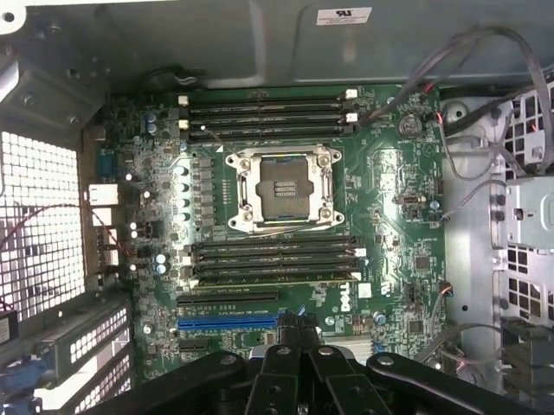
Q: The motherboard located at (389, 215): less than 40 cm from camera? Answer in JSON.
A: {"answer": true}
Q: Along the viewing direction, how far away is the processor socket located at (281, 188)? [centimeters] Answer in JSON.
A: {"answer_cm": 30.5}
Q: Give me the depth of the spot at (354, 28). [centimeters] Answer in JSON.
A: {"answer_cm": 21.4}
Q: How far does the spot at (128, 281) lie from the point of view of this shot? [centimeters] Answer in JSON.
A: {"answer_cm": 30.8}
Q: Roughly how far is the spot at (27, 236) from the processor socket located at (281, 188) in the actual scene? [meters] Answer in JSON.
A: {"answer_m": 0.190}
